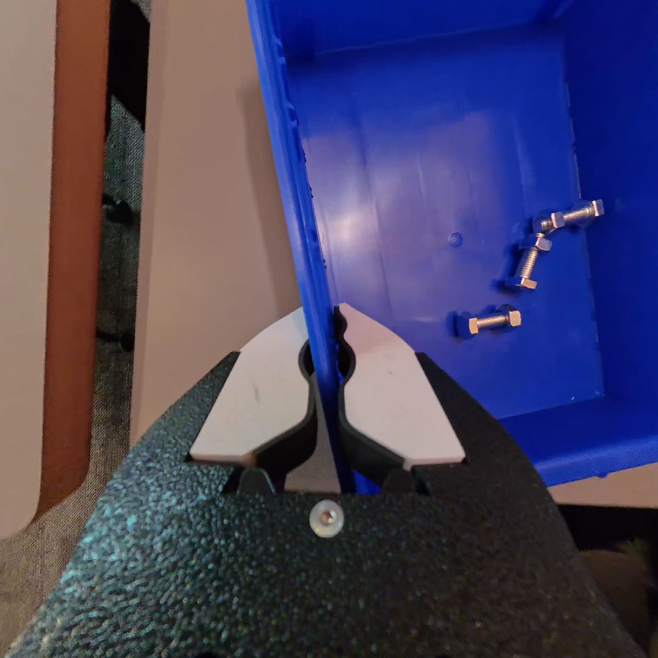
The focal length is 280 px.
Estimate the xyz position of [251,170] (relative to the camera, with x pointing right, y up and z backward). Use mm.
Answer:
(-50, 102, -178)

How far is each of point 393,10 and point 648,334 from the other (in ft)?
0.805

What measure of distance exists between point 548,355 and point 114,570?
0.791ft

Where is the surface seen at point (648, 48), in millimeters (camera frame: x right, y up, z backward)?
(166, 145, -143)

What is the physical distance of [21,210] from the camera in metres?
0.134

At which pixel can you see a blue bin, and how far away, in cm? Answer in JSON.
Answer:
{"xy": [409, 171], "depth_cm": 18.1}

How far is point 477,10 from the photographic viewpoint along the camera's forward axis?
0.167 m

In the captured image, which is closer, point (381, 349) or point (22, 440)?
point (381, 349)

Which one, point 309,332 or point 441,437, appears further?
point 309,332

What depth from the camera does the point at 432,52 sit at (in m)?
0.176

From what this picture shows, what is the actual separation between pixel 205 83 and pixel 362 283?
15.9cm

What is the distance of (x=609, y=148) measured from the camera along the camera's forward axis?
167 mm

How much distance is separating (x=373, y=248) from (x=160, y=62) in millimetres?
174

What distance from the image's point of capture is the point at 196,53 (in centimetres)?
17.1

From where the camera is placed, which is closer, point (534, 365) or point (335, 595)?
point (335, 595)

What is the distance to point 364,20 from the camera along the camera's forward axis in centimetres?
16.2

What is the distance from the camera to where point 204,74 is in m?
0.172

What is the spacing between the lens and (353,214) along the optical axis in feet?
0.597
